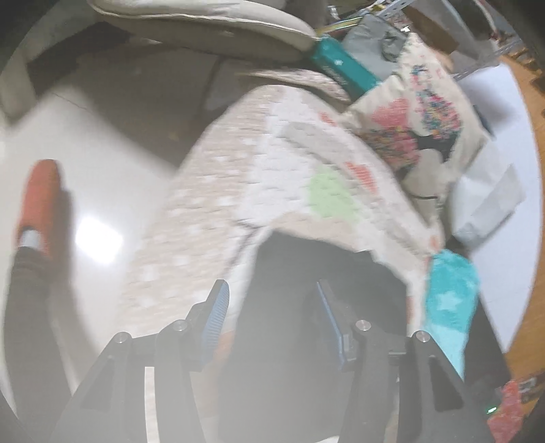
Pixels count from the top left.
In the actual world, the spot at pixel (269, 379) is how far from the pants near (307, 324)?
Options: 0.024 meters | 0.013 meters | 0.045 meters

0.045 meters

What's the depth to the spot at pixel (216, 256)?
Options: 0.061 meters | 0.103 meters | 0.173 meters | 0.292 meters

0.173 meters

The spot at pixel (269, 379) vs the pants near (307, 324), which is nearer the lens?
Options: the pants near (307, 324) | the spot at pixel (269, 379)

the spot at pixel (269, 379)

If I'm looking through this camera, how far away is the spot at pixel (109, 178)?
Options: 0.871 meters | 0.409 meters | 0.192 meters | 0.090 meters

0.409 meters

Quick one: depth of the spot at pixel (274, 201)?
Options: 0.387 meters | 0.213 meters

0.213 meters

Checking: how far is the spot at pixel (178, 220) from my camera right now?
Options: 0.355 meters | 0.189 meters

0.189 meters

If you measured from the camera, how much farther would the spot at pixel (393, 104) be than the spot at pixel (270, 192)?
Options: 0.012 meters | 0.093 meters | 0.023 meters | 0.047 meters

0.093 meters

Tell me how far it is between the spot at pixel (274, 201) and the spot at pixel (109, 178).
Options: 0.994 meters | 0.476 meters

0.476 meters

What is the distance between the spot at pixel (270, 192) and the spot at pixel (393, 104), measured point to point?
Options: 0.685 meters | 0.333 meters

0.333 meters

